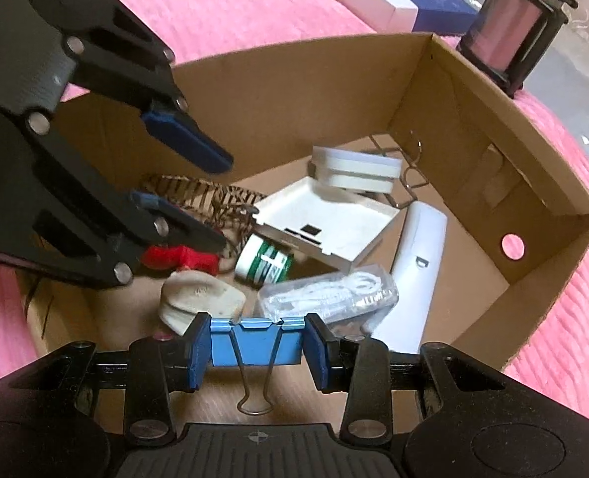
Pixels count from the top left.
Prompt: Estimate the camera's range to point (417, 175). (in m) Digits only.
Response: 0.347

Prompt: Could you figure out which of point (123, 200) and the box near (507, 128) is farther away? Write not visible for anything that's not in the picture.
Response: box near (507, 128)

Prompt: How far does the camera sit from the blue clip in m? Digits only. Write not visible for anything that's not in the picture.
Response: 0.137

